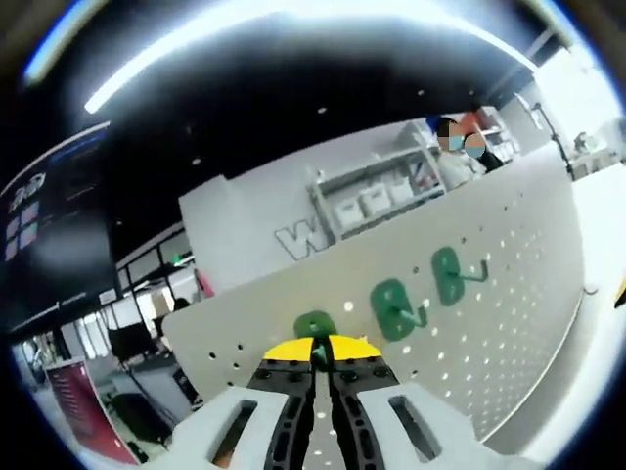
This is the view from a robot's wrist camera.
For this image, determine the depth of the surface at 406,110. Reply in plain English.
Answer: Roughly 2.51 m.
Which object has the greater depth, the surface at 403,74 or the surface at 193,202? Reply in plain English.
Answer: Looks like the surface at 193,202.
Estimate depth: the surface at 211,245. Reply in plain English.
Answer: The camera is 2.38 m from the surface at 211,245.
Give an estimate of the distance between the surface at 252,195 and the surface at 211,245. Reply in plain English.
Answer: Best guess: 0.85 m.
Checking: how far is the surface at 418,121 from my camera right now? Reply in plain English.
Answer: That's 2.50 m.
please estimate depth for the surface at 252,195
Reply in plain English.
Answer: 2.63 m or so.
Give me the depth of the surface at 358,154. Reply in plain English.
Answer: 2.74 m.
